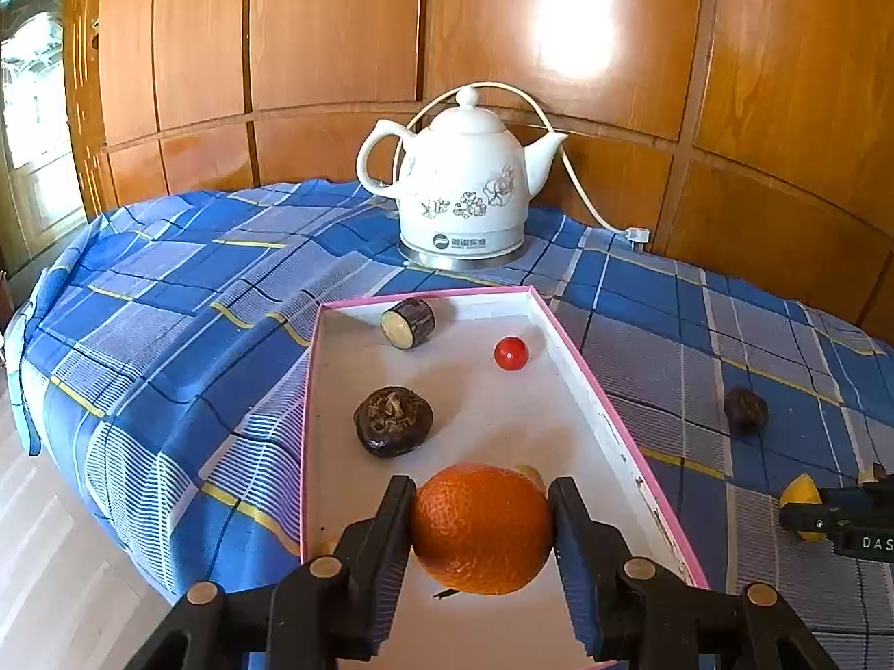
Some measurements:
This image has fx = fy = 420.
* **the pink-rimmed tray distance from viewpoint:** 169 millimeters
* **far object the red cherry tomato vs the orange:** the red cherry tomato
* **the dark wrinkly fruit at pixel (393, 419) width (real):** 47 millimeters
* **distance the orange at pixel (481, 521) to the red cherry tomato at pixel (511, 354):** 222 millimeters
